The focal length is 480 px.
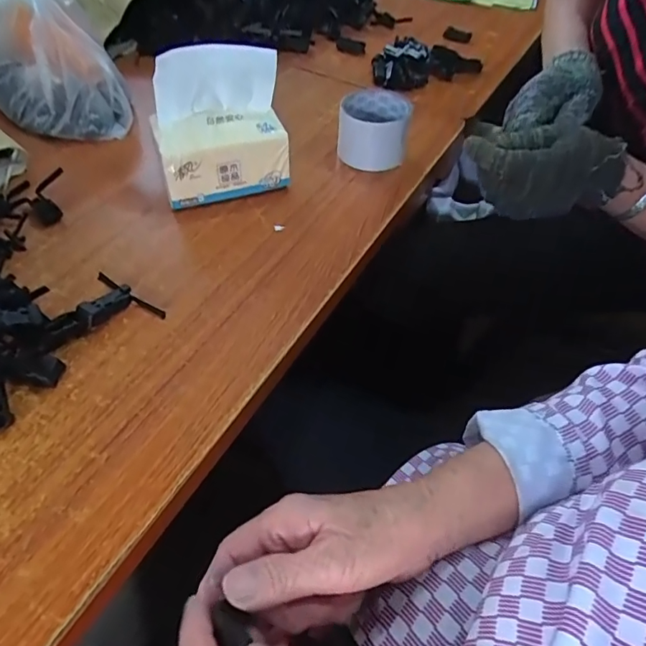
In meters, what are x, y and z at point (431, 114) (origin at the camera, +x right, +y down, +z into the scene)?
(0.155, -0.299, 0.685)

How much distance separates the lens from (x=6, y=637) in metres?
0.27

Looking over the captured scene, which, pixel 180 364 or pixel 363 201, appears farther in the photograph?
pixel 363 201

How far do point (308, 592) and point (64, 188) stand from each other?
0.48m

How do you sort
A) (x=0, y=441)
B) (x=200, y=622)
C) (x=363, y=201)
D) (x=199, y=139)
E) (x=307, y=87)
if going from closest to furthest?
(x=200, y=622), (x=0, y=441), (x=199, y=139), (x=363, y=201), (x=307, y=87)

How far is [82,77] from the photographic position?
55.2cm

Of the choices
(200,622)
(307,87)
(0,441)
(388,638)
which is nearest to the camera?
(200,622)

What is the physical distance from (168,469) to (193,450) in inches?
0.83

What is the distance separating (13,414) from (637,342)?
2.674 feet

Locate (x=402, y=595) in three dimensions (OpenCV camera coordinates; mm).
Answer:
(46, 160, 280)

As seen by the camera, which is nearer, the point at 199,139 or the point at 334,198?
the point at 199,139

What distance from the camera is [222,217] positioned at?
513 millimetres

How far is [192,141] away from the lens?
47.3cm

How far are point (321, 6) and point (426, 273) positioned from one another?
20.79 inches

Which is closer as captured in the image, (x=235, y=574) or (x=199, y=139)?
(x=235, y=574)

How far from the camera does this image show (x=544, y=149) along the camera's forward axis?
46.3 cm

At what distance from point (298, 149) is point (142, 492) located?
17.63 inches

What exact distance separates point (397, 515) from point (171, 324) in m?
0.26

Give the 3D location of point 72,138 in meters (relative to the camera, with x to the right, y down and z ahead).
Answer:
(-0.304, -0.223, 0.579)

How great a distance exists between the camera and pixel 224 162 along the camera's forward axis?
0.49 metres

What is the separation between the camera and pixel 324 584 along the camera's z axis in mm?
244

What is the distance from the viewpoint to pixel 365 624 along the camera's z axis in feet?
0.93

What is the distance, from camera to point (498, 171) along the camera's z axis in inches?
18.44
